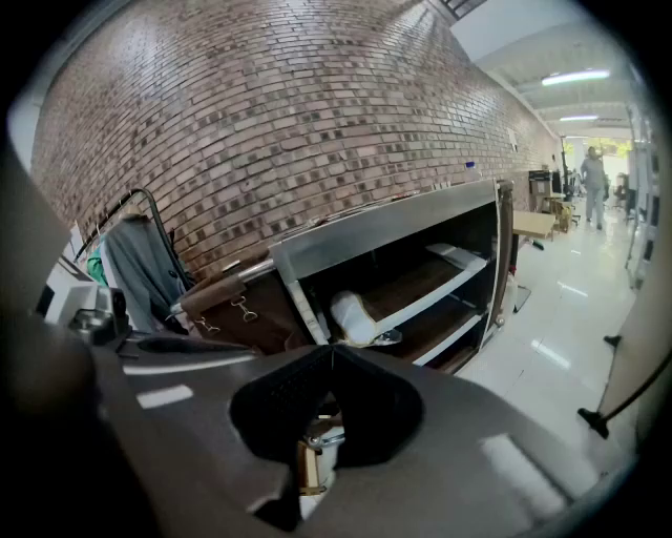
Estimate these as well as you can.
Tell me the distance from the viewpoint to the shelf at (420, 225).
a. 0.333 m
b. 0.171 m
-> a.
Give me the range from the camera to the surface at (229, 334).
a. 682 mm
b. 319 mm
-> b.
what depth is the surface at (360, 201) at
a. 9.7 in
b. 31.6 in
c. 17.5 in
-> b.
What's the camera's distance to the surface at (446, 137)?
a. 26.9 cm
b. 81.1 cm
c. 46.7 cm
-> b.
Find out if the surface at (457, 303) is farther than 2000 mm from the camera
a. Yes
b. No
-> b.
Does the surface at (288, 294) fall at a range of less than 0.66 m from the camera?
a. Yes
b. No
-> a.
